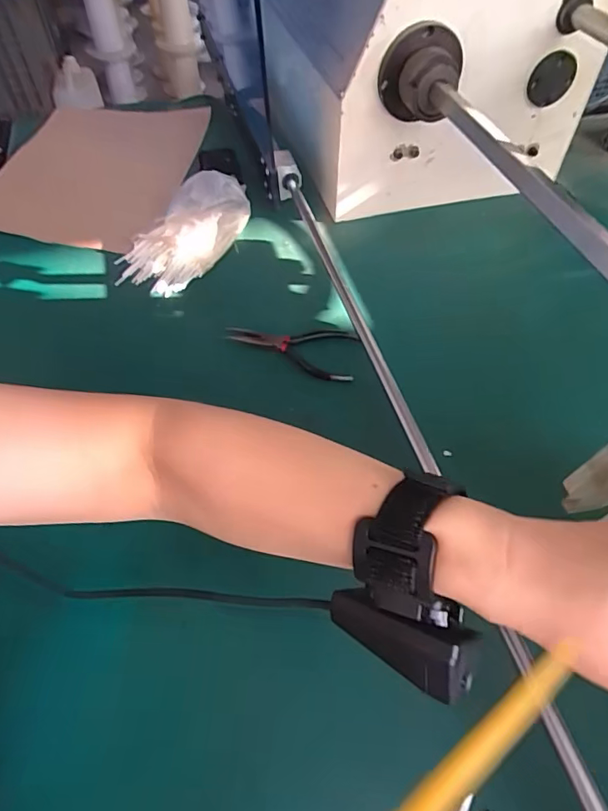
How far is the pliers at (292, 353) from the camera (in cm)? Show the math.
Edges: (226, 330), (358, 341)
Real size across the line of sight ≈ 12.8 cm
Size in pixels = √((358 − 226)² + (341 − 330)²) = 132 px
Focal length ≈ 500 px
Distance = focal length × real size / size in pixels = 500 × 12.8 / 132 = 48.5 cm
